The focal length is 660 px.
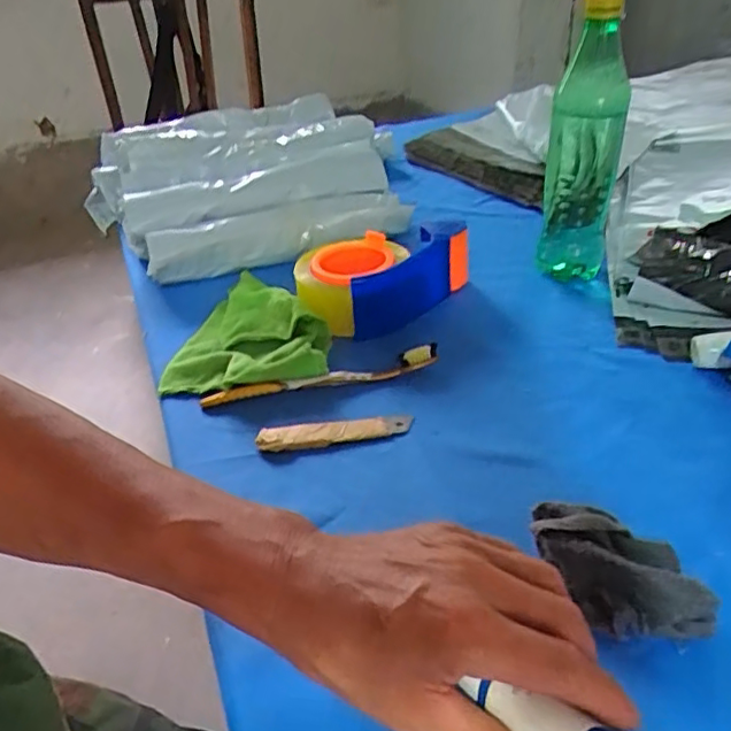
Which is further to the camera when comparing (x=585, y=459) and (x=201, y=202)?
(x=201, y=202)

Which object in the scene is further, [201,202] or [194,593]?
[201,202]

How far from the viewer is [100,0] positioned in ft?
4.54

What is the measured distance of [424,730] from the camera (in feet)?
0.89

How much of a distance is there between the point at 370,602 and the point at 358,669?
0.03 metres

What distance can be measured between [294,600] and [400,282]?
332 millimetres

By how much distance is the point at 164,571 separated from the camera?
29.7 centimetres

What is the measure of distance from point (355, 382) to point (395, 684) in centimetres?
27.7

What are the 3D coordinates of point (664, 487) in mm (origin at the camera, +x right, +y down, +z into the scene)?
(185, 76, 408)

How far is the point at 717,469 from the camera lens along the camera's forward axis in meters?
0.42

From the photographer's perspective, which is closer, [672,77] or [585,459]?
[585,459]

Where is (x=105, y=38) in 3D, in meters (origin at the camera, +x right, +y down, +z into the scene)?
(-0.565, -0.709, 1.433)

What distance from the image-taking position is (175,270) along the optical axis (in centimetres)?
64.1

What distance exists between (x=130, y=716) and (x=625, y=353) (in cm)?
44.5

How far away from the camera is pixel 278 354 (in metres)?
0.52

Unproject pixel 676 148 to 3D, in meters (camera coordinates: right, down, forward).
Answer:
(0.373, -0.260, 0.793)

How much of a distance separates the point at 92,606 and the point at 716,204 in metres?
1.08

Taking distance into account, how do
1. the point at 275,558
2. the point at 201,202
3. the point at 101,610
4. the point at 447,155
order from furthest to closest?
1. the point at 101,610
2. the point at 447,155
3. the point at 201,202
4. the point at 275,558

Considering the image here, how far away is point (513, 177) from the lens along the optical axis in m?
0.84

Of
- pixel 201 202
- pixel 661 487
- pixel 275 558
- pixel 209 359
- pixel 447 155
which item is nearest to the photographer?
pixel 275 558

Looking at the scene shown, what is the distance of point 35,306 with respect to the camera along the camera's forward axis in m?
1.98

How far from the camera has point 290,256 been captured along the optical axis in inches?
26.14

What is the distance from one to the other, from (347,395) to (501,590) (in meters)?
0.25
